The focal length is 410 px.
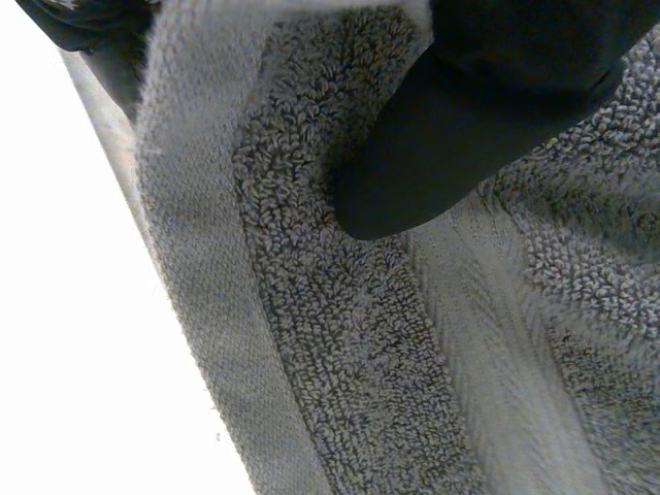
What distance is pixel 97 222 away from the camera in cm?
70.0

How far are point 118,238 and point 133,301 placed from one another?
117 mm

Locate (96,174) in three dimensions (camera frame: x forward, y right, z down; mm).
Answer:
(725, -423, -137)

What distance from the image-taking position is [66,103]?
738 millimetres

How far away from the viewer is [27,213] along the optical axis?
651 mm

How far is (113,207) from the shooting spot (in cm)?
72.0

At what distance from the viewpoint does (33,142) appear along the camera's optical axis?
2.261 ft

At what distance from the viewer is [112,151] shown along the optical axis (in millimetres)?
747

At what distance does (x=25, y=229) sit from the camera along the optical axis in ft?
2.108

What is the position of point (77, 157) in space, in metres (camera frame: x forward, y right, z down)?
(0.721, -0.454, -0.168)

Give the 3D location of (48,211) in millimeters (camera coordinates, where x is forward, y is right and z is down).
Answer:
(669, -470, -65)

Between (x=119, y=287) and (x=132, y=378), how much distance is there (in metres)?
0.155

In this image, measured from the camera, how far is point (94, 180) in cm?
72.1

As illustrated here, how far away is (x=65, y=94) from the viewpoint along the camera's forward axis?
743 mm

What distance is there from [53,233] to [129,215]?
12.1cm
